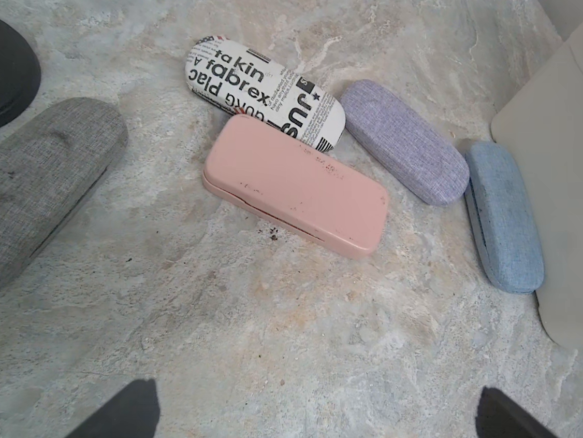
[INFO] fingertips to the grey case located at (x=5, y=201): 9.5 inches
